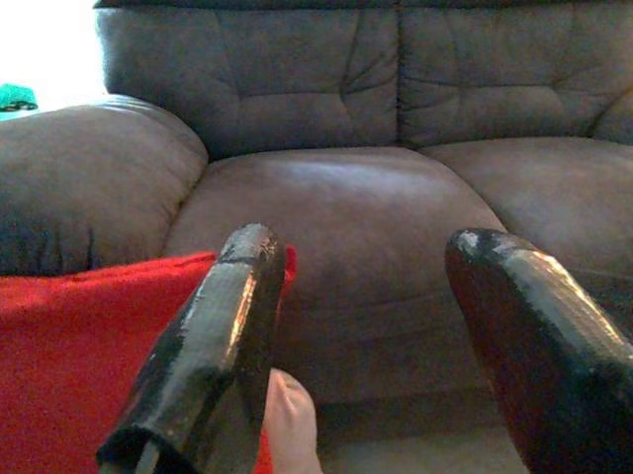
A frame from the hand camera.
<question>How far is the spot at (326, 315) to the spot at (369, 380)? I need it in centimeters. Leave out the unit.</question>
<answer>12.0</answer>
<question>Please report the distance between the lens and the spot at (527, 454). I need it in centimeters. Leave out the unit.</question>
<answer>6.9</answer>
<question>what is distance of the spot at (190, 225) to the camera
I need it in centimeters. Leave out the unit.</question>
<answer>53.3</answer>
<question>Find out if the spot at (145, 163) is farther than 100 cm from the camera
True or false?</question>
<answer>False.</answer>
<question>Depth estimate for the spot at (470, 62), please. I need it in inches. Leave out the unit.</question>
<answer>35.8</answer>
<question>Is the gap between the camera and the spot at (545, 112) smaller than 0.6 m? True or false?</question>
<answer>False.</answer>
